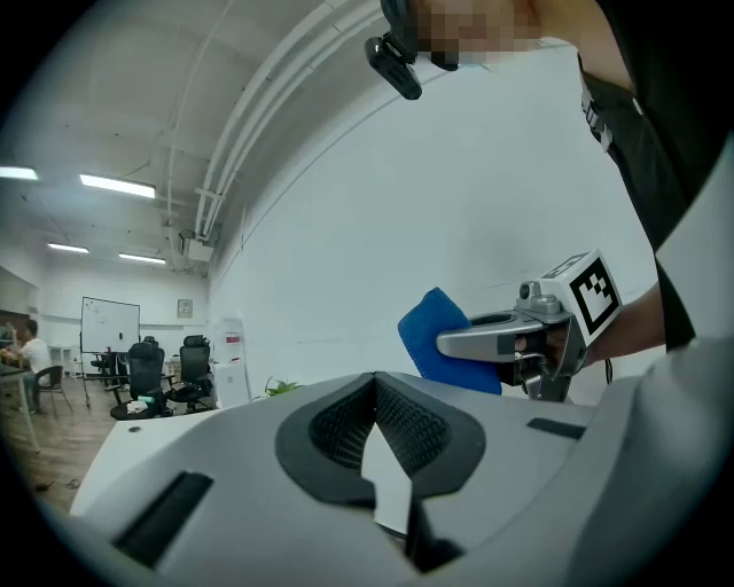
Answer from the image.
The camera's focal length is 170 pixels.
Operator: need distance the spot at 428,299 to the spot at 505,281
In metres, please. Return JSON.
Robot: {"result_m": 0.32}
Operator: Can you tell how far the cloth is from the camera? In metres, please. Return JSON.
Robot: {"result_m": 0.18}
